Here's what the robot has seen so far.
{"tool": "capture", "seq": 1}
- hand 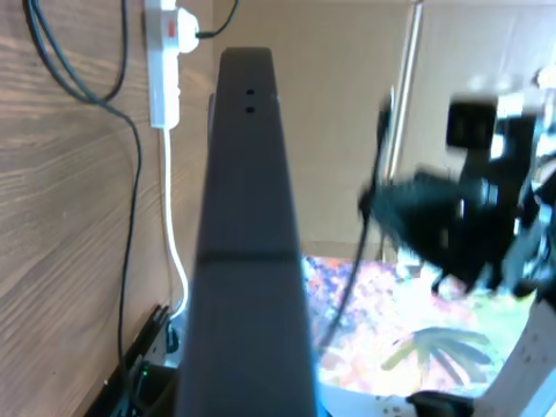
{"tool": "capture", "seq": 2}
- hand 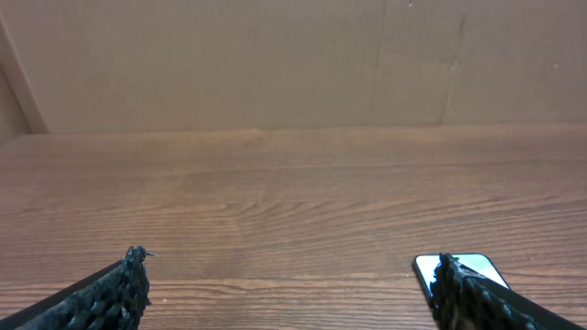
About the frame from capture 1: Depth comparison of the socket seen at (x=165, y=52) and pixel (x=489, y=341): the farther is pixel (x=489, y=341).
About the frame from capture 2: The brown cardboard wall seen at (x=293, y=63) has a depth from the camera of 22.6 inches.
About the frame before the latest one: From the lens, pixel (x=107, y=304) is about 16.4 inches away.
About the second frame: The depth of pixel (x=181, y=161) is 20.4 inches.
